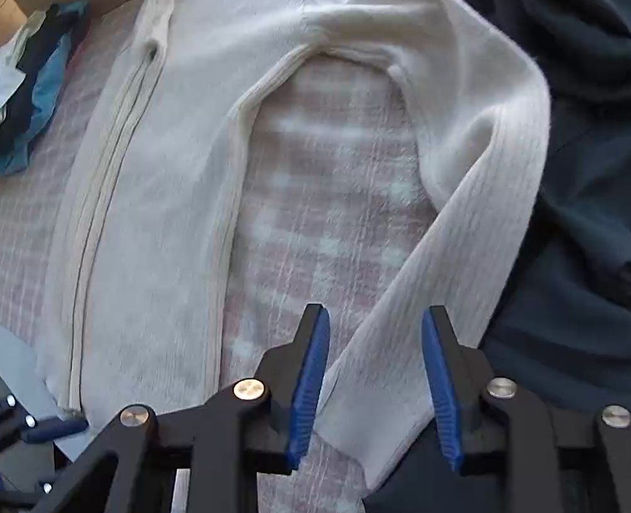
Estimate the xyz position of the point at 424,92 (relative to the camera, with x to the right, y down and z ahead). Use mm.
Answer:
(65, -100, 216)

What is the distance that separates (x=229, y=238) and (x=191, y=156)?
0.09 m

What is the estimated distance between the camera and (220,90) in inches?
11.88

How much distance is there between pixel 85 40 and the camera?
1.751ft

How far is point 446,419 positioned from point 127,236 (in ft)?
1.00

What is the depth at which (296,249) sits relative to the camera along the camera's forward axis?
234mm

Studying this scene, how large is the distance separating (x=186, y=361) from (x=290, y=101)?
19.7 cm

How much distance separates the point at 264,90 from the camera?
271 millimetres

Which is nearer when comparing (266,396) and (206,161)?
(266,396)

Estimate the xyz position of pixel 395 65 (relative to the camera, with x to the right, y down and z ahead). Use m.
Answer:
(0.051, -0.126, 0.231)

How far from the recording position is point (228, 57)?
31.2cm

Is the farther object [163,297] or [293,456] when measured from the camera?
[163,297]

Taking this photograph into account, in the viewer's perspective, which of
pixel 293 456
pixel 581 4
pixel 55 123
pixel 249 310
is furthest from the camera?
pixel 55 123

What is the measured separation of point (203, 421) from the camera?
71 millimetres

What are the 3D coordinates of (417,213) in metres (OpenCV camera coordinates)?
(0.056, -0.023, 0.209)

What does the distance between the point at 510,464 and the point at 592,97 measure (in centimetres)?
18.8

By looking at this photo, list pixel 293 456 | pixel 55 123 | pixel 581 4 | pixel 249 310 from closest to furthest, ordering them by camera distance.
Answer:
pixel 293 456 < pixel 581 4 < pixel 249 310 < pixel 55 123

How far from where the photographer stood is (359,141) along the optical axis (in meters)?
0.24

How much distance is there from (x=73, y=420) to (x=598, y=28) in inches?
19.31

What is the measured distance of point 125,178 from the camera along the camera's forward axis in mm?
332

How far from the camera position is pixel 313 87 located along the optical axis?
0.861 ft

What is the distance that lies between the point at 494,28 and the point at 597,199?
10.5 centimetres

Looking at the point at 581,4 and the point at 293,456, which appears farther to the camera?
the point at 581,4
